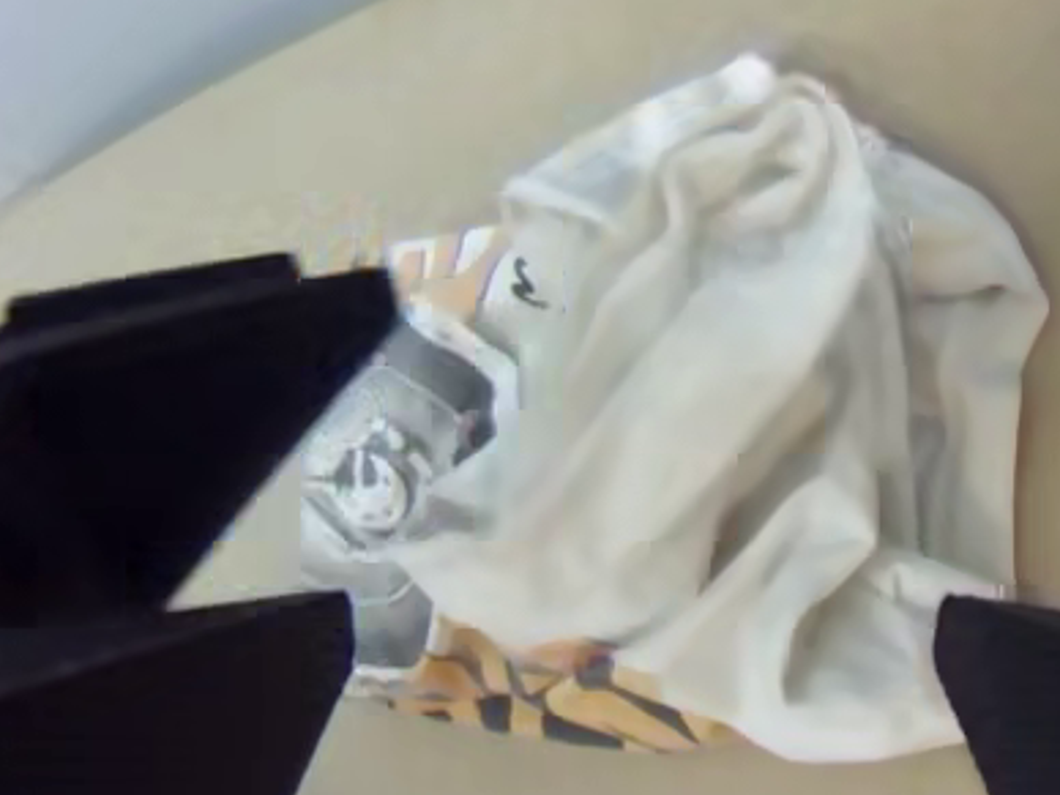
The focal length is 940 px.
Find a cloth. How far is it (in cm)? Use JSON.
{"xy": [755, 566], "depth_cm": 30.6}
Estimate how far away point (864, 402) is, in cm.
31.2
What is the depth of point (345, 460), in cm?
36.6
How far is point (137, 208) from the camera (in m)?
0.579
